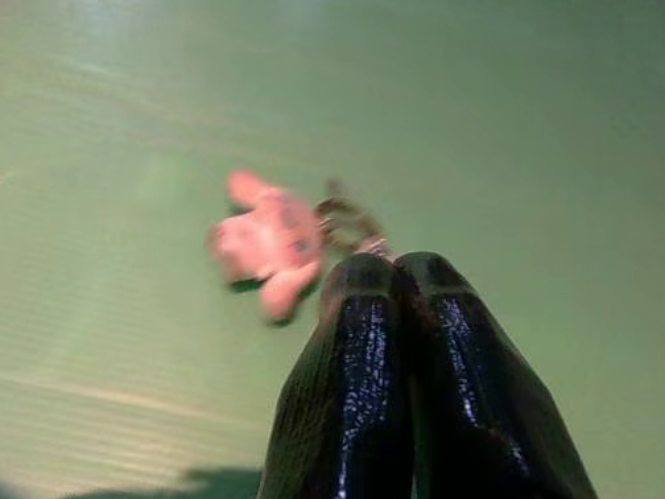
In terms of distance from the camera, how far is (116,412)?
145mm

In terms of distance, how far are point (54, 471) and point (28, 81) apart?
0.151 m

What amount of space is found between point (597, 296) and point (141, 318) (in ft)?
0.550

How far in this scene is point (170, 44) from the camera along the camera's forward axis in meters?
0.242

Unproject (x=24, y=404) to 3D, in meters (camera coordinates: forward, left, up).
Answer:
(0.142, 0.080, -0.040)

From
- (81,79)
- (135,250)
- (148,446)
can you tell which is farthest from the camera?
(81,79)

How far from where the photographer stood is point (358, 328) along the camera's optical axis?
7.0 centimetres

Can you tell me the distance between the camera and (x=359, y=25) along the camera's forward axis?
0.286 m

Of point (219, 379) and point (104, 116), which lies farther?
point (104, 116)

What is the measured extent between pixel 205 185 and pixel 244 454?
0.097 m

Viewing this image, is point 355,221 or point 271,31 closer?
point 355,221

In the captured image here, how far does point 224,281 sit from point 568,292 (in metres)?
0.130

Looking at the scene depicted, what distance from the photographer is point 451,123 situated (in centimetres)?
25.3

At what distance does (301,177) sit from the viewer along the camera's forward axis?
0.209 m

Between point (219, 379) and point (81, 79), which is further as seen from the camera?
point (81, 79)

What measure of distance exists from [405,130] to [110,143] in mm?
124

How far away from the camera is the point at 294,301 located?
17.1 centimetres

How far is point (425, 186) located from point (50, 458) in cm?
15.9

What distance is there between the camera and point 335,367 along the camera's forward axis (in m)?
0.065

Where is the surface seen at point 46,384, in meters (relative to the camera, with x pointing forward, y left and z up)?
(0.146, 0.077, -0.036)

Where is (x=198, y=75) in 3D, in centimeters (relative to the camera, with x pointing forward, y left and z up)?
(23.4, 5.8, 7.6)

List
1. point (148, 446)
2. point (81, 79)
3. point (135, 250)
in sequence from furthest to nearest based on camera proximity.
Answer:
1. point (81, 79)
2. point (135, 250)
3. point (148, 446)

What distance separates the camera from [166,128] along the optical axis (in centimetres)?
21.1
